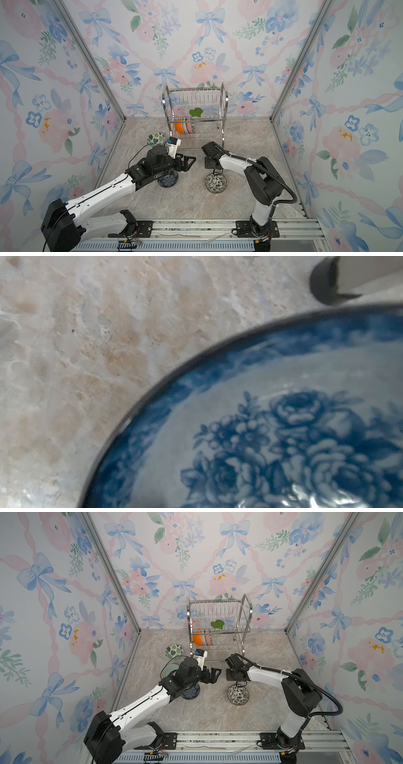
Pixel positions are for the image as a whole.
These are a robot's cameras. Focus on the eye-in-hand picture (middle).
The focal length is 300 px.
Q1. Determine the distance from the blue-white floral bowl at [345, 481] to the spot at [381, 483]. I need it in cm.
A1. 0.9

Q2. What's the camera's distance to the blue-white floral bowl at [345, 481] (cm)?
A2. 11.0

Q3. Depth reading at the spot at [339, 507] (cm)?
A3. 11.2

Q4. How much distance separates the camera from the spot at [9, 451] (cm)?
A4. 10.5

